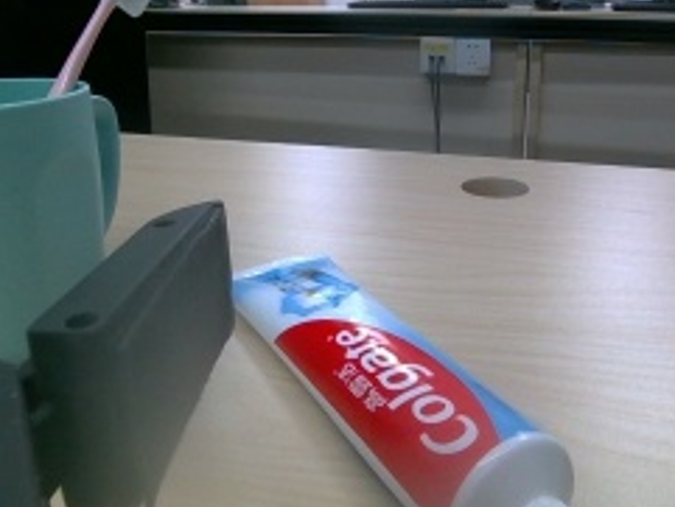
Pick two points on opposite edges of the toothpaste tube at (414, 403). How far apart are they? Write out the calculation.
Actual size ≈ 3.6 cm
Opposite edges: (367, 463), (449, 360)
Size in pixels = √((449 − 367)² + (463 − 360)²) = 132 px
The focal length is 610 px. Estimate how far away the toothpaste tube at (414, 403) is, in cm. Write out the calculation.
Distance = focal length × actual size ÷ size in pixels = 610 × 3.6 ÷ 132 = 16.6 cm
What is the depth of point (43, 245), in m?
0.226
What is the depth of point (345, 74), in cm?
150.9
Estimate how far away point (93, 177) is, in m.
0.248
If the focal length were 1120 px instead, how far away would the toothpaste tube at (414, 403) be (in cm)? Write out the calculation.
Distance = focal length × actual size ÷ size in pixels = 1120 × 3.6 ÷ 132 = 30.5 cm
